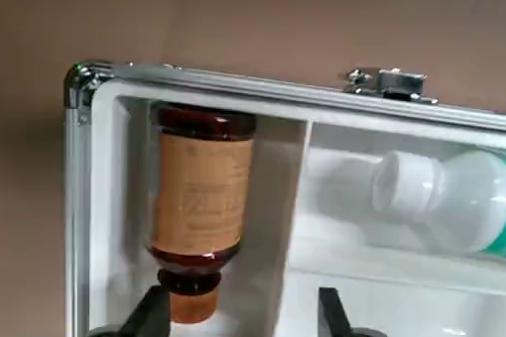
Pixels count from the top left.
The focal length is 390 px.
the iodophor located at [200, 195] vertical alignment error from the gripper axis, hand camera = up 4 cm
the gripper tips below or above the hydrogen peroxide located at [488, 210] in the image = below
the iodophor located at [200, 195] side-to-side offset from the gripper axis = left 2 cm
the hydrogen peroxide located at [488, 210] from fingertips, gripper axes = right 10 cm / up 4 cm / forward 0 cm
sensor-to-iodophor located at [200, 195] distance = 15 cm
